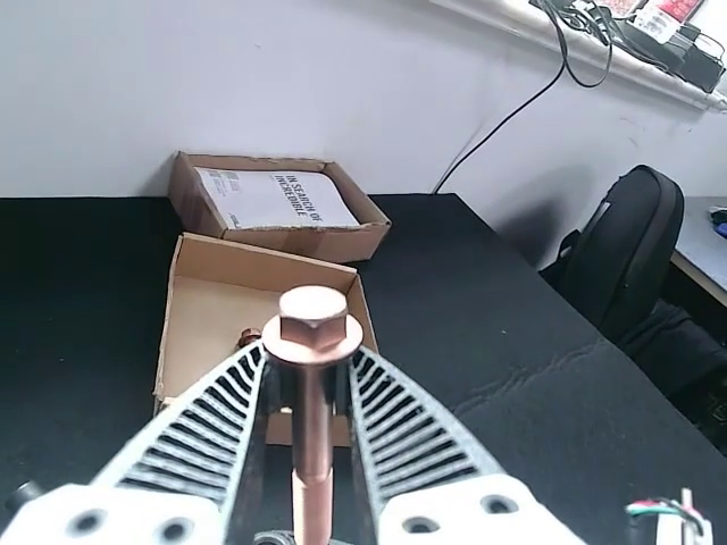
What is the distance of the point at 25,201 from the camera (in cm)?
40.5

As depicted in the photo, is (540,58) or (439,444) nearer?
(439,444)

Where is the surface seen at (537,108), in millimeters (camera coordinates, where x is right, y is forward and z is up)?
(264, 736, 222)

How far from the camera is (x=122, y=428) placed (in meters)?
0.309

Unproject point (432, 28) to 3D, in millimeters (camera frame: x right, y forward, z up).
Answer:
(82, 534, 243)

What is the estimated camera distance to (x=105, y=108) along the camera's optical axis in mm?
399

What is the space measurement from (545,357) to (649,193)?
1.291 ft

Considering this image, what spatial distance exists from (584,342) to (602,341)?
4.2cm

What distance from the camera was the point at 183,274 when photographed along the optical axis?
0.409 metres

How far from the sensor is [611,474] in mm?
487

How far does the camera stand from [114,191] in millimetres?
457

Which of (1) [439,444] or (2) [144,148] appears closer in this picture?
(1) [439,444]

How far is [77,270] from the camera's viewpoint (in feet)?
1.243

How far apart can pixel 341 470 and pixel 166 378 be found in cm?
13.4

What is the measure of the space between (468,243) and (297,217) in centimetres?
31.5

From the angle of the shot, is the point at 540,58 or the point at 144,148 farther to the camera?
the point at 540,58

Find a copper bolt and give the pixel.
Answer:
(312, 329)

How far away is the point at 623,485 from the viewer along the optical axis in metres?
0.482
